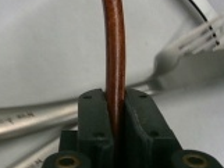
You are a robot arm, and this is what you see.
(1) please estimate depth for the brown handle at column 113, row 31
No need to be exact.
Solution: 4 in
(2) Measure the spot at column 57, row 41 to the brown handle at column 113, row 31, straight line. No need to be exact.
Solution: 3 in
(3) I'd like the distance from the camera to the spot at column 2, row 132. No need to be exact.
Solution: 5 in
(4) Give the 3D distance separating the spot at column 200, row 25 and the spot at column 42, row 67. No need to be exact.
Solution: 5 in
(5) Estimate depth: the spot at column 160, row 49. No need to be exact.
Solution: 8 in
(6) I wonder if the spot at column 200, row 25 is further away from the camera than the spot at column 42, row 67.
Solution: Yes
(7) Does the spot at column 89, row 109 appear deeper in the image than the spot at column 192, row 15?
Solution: No
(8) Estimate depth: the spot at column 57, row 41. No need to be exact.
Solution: 7 in
